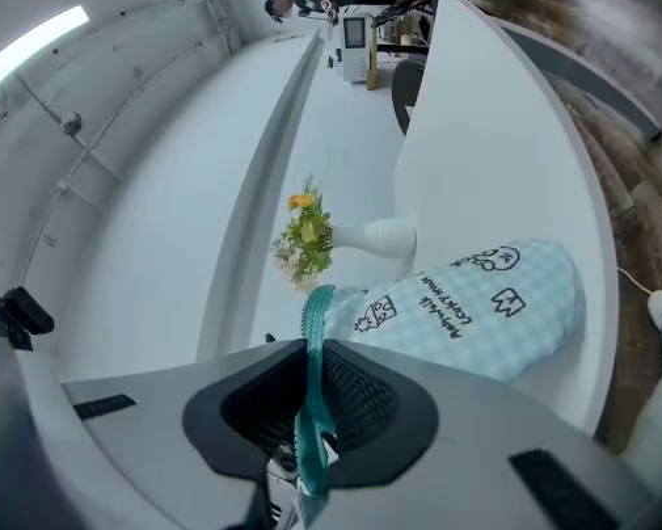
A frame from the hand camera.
Q1. I want to know how far the spot at pixel 336,129 is from the camera. Reply in plain English.
A1. The depth is 1173 millimeters.

Q2. need distance the spot at pixel 336,129 to the spot at pixel 443,184
Reply in plain English.
A2. Roughly 1205 millimeters.

Q3. Distance from the spot at pixel 273,121 to the spot at pixel 226,255? Reply in plain English.
A3. Estimated: 1025 millimeters.

Q4. Of the spot at pixel 189,134 and the spot at pixel 226,255, which one is farther from the camera? Reply in plain English.
A4. That would be the spot at pixel 189,134.

Q5. Could you tell me how far apart the spot at pixel 189,134 and the spot at pixel 279,314 really are? Reply in plain English.
A5. About 1656 millimeters, straight-line.

Q6. which one is more distant the spot at pixel 273,121 or the spot at pixel 205,320
Reply in plain English.
A6. The spot at pixel 273,121 is further.

Q7. Estimate how far from the lens the spot at pixel 279,314 is. Reply in plain English.
A7. Somewhere near 828 millimeters.

